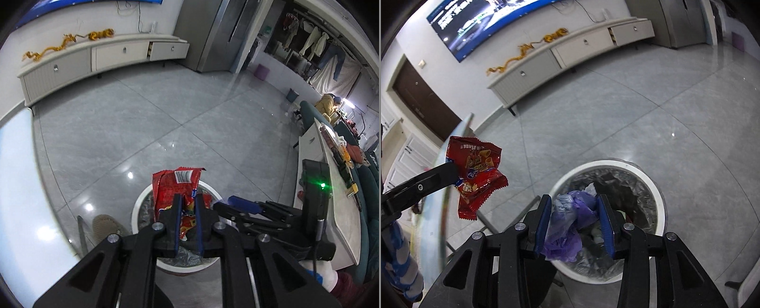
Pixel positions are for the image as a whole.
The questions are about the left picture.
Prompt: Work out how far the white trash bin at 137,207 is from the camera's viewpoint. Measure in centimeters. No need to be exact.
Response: About 31 centimeters.

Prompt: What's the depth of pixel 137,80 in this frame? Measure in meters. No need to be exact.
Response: About 1.15 meters.

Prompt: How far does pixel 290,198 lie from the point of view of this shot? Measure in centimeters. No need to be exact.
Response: About 81 centimeters.

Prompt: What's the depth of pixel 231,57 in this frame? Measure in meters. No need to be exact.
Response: About 1.84 meters.

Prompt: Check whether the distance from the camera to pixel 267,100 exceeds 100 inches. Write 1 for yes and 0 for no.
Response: 0

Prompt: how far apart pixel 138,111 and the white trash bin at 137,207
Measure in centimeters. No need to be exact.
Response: About 77 centimeters.

